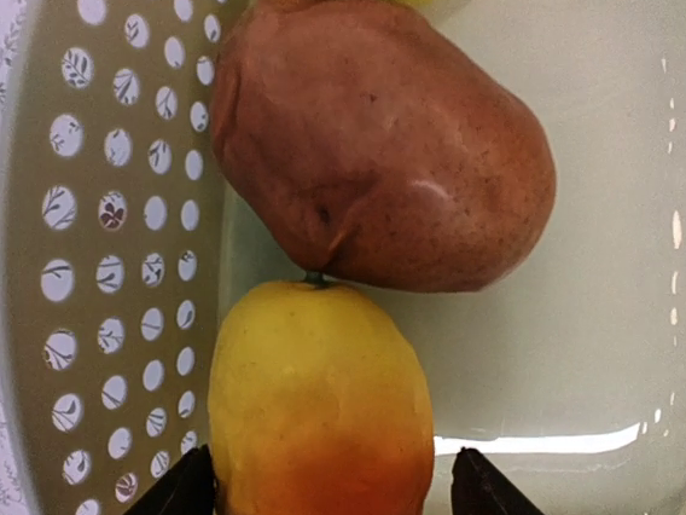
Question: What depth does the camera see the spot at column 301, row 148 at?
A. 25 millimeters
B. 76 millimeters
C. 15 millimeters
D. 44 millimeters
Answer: B

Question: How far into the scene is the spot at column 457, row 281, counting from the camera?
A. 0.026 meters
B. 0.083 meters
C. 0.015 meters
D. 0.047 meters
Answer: B

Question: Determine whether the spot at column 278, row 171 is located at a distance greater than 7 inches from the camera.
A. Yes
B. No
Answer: B

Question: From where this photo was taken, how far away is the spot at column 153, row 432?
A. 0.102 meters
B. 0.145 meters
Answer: A

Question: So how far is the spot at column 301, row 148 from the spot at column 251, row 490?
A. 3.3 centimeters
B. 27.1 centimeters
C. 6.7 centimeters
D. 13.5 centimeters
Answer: C

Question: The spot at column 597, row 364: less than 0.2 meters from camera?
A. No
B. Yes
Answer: B

